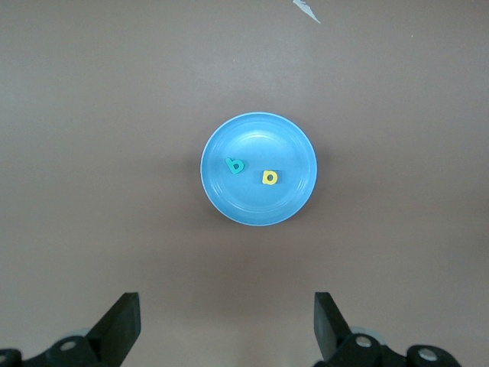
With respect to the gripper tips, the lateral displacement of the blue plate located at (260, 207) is 1.3 in to the right.
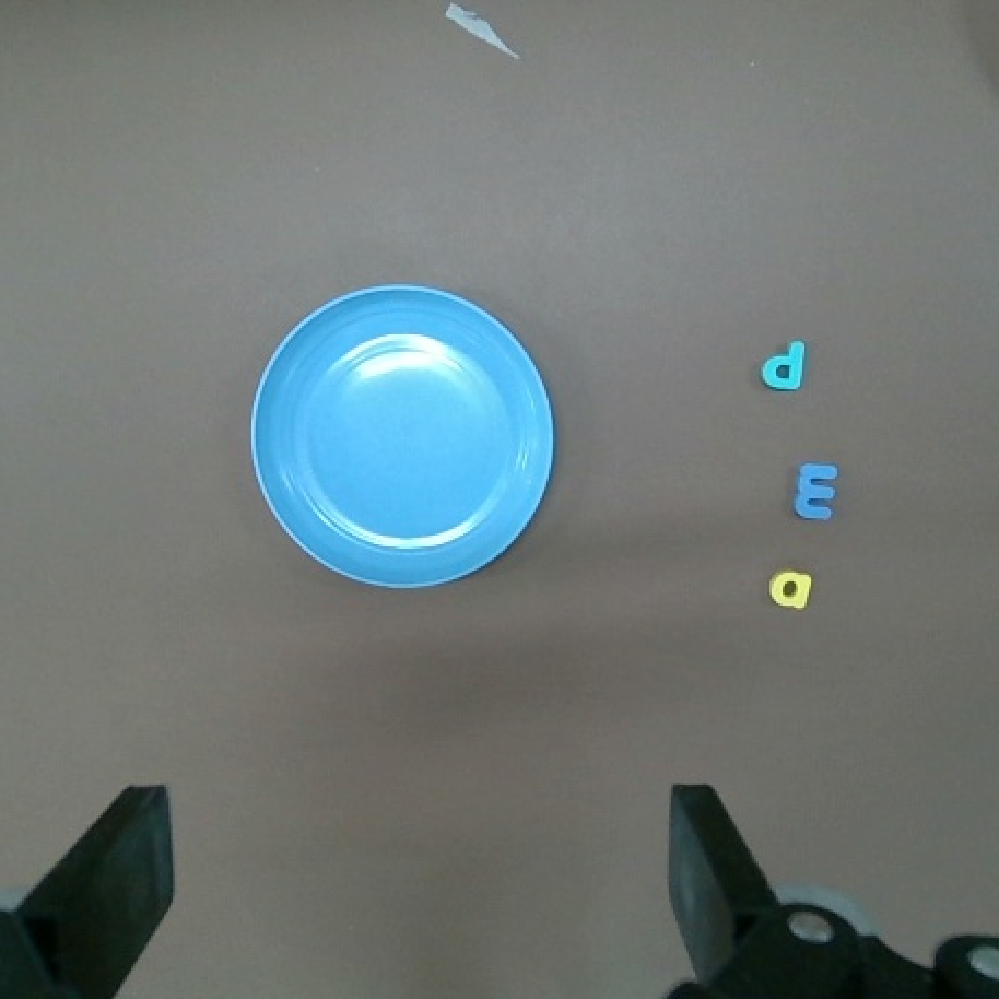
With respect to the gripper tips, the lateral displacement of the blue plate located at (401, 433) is 1.6 in to the left.
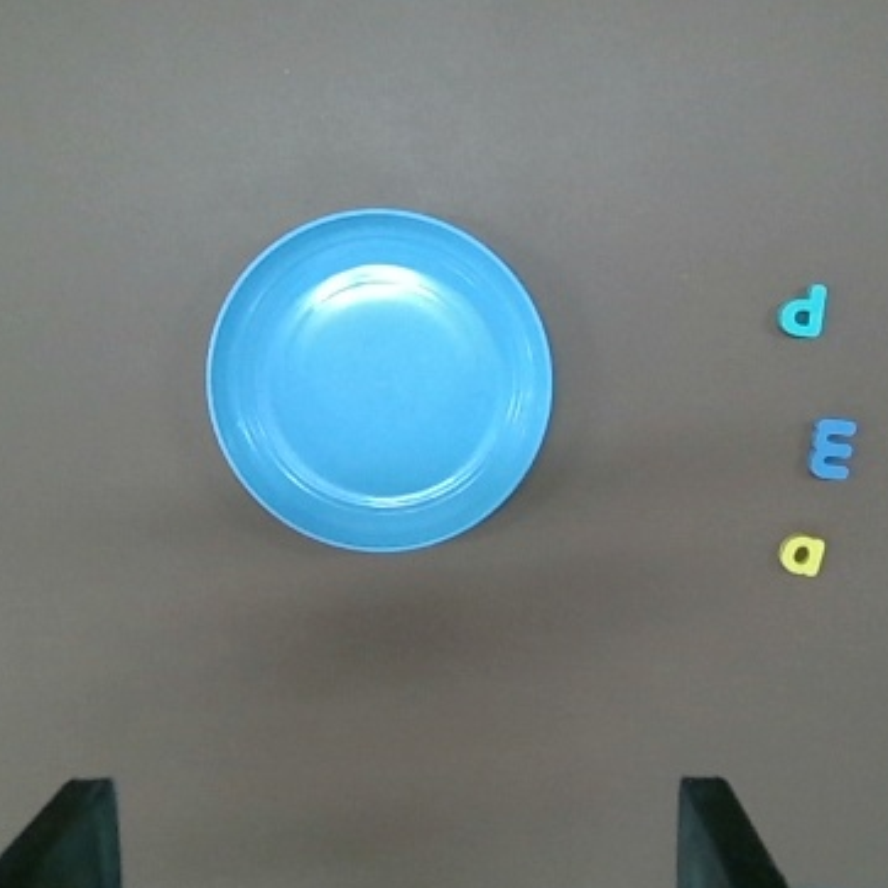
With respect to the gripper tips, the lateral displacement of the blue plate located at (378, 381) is 1.5 in to the left.
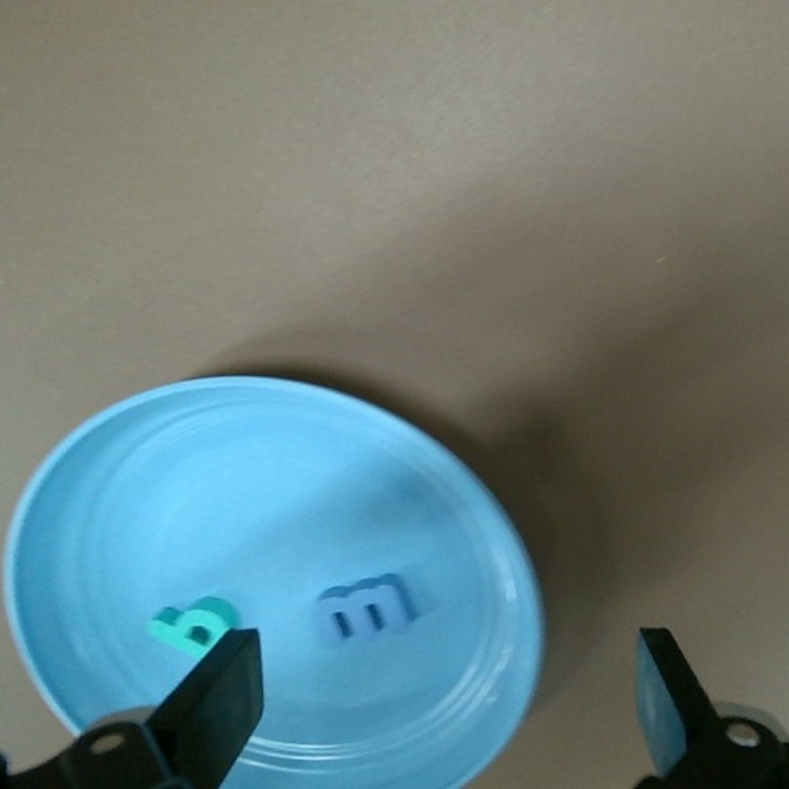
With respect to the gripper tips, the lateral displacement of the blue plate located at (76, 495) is 5.6 in to the left.
